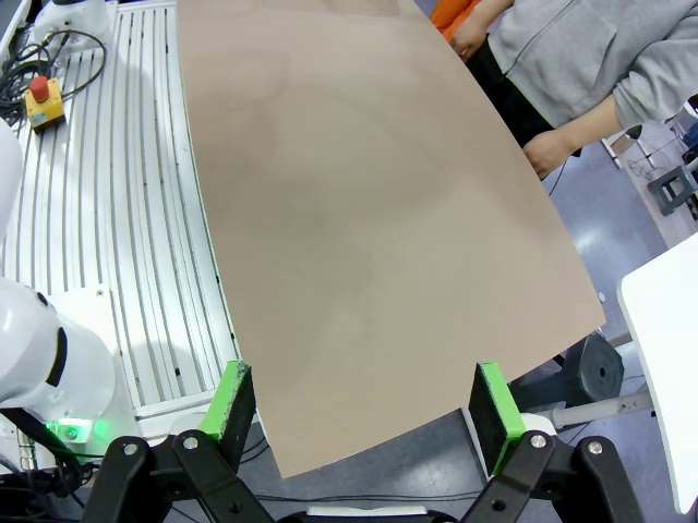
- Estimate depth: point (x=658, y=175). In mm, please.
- about 2936mm
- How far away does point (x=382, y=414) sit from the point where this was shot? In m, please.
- about 0.419m
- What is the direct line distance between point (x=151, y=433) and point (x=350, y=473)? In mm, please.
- about 905mm
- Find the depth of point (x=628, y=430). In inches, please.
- about 63.3in
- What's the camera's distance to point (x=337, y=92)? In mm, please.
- about 605mm
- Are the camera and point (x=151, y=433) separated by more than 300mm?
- yes
